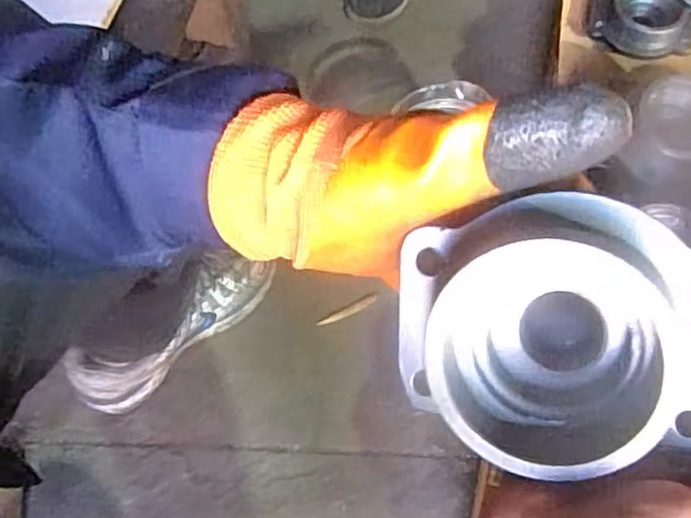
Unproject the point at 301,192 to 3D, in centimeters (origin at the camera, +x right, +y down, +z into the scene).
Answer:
(-1.5, -2.4, 25.6)

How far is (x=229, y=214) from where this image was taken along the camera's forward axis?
272mm

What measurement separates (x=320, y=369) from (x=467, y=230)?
1.897 feet

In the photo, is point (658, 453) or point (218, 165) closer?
point (658, 453)

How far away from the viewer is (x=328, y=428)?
2.563 ft

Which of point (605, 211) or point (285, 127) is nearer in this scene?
point (605, 211)

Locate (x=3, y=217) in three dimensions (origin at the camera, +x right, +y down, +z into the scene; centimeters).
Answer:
(-14.8, -1.7, 31.8)

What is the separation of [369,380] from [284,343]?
0.11 m

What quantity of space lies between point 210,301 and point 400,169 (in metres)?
0.59

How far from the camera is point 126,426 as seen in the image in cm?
79.7

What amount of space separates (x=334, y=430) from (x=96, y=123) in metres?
0.57

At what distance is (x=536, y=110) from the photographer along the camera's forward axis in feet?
0.69

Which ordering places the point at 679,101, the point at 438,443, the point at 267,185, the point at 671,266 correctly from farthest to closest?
the point at 438,443 → the point at 679,101 → the point at 267,185 → the point at 671,266

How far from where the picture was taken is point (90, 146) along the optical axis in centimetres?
27.8

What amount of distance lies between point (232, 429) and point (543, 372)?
1.937 feet

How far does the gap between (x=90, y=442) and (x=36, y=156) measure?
593 mm

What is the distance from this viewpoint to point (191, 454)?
2.558 ft

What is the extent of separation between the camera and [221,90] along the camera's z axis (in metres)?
0.27

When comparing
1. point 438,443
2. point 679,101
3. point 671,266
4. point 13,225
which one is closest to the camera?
point 671,266

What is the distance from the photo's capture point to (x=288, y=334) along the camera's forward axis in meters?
0.83

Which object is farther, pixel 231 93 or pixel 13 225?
pixel 13 225

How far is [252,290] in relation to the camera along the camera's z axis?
2.708ft

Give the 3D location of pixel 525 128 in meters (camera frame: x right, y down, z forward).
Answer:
(0.057, -0.041, 0.213)
